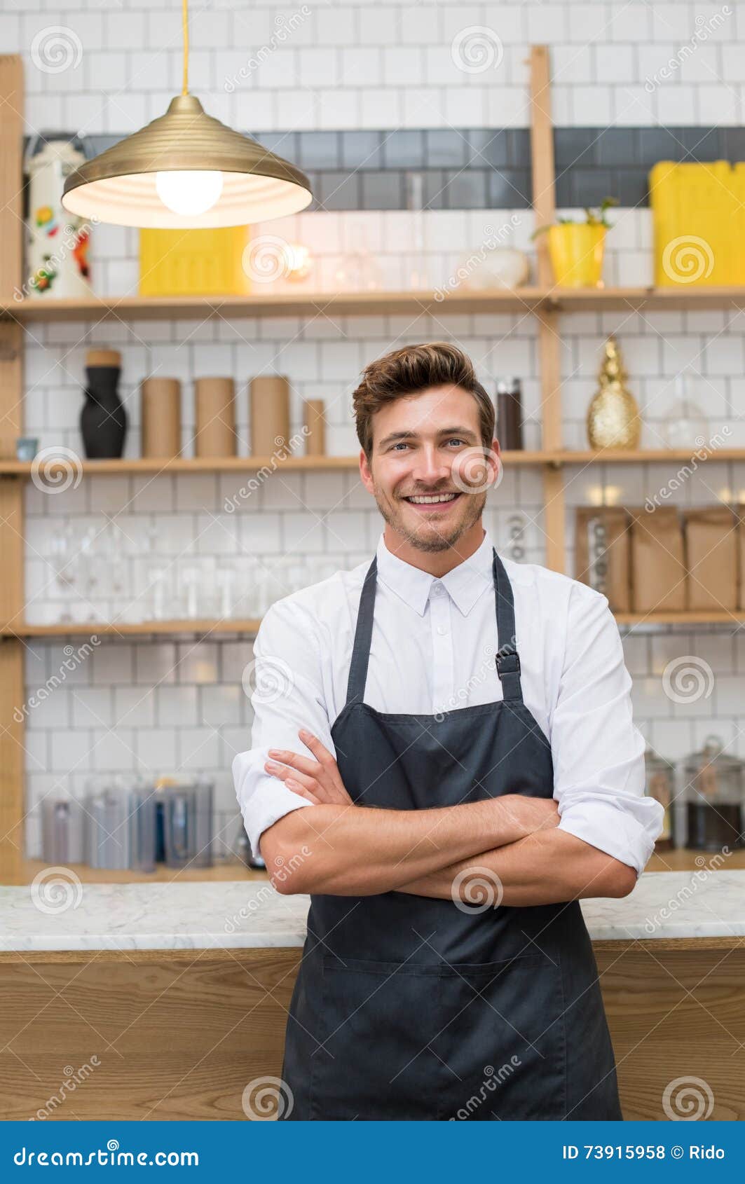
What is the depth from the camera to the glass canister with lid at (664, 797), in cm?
363.3
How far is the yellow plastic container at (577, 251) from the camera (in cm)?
363.5
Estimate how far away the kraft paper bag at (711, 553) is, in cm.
367.8
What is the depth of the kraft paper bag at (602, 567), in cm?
371.1
